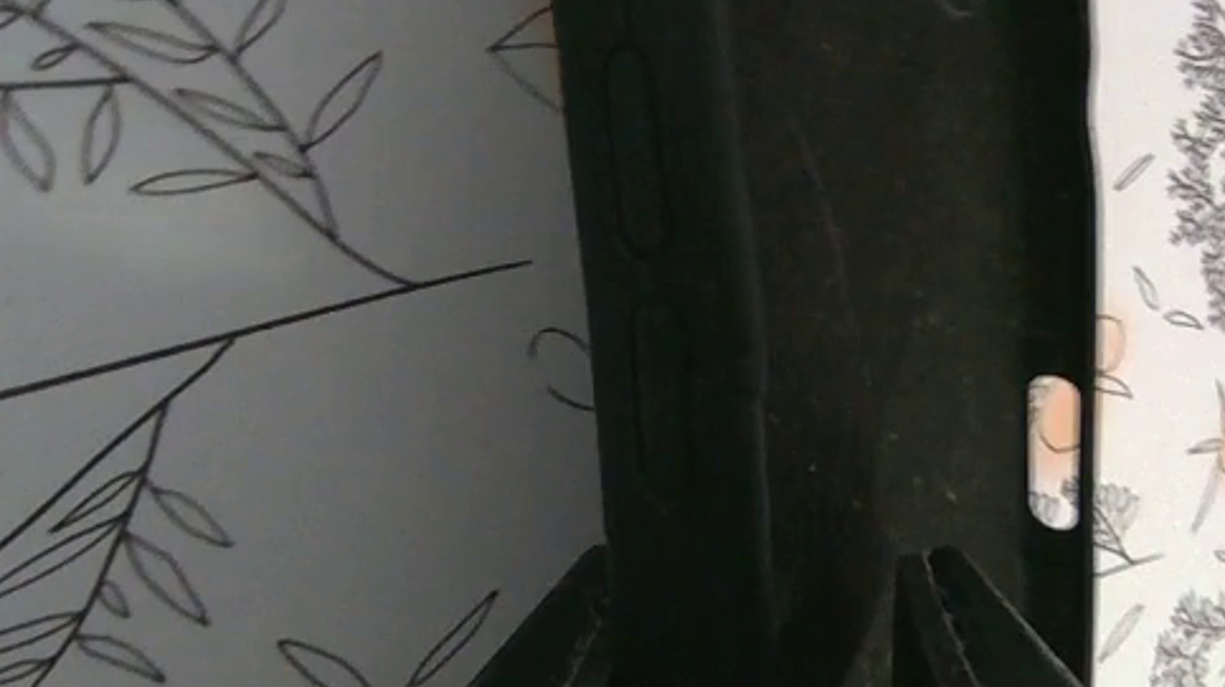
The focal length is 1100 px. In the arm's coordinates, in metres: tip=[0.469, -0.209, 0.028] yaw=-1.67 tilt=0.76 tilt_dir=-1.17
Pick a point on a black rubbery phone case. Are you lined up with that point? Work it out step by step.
Black rubbery phone case: at (901, 221)
Going straight down, the gripper lands at: (781, 604)
Offset right in the image ≈ 0.024 m
Offset up in the image ≈ 0.032 m
Image right, in the arm's axes = (cos(yaw), sin(yaw)) = (cos(-1.67), sin(-1.67)) = (-0.099, -0.995)
Image up, in the arm's axes = (-sin(yaw), cos(yaw)) = (0.995, -0.099)
Move = offset right × image right + offset up × image up = 0.024 × (-0.099, -0.995) + 0.032 × (0.995, -0.099) = (0.029, -0.027) m
Goal = tip + move = (0.469, -0.209) + (0.029, -0.027) = (0.498, -0.236) m
Distance to move = √(0.029² + (-0.027)²) = 0.040 m
Lined up (within 0.02 m)? 0.040 ≥ 0.02, so no
